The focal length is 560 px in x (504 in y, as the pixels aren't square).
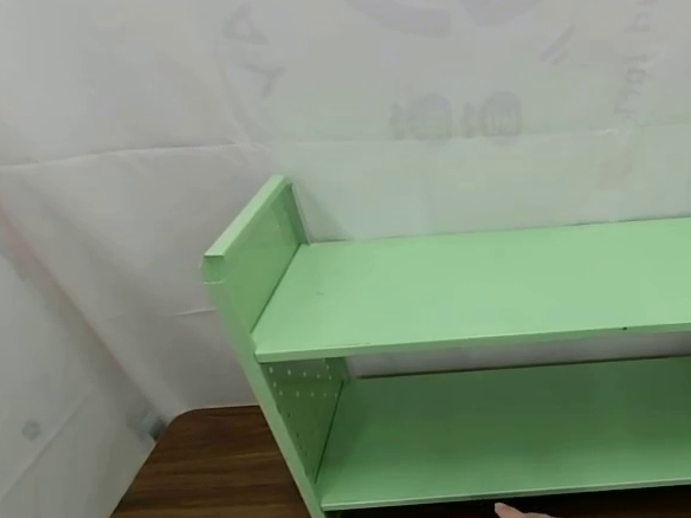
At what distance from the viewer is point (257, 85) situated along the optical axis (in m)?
0.512

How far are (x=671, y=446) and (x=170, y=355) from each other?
58.5cm

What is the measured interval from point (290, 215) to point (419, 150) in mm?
148

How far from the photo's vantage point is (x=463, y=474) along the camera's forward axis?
1.725ft

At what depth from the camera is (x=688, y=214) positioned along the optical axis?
50.8cm

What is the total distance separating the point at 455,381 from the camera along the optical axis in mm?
660

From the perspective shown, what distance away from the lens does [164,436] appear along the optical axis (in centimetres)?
77.5

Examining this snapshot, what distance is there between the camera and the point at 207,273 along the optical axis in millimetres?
411

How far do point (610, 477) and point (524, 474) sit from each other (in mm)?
85

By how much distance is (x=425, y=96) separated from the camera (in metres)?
0.487

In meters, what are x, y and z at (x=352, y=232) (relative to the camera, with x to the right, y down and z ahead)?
(0.008, -0.030, 0.585)

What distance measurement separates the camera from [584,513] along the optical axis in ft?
1.694

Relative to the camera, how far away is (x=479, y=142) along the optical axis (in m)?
0.501

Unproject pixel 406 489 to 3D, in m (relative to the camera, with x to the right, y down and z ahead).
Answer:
(0.055, 0.249, 0.527)

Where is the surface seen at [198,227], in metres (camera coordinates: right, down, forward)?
(-0.139, -0.032, 0.609)
